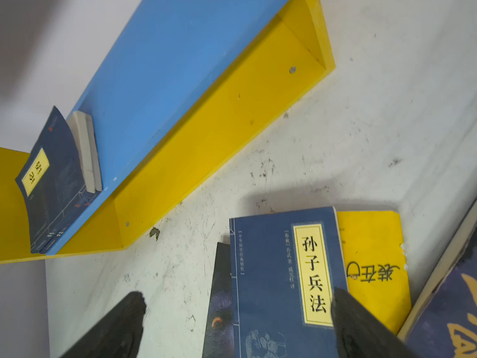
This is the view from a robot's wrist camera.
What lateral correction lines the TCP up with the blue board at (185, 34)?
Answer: Left by 5.0 cm
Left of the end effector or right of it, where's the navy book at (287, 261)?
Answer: Right
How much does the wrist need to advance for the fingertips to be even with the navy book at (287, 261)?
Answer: 11.1 cm
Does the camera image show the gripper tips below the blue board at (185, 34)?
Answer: Yes
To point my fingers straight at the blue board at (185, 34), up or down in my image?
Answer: Up
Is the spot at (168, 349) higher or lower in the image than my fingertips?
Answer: Lower
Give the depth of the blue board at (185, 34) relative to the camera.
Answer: 23.7 cm
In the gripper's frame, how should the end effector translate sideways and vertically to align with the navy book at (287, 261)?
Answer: Right by 6.1 cm and down by 9.7 cm
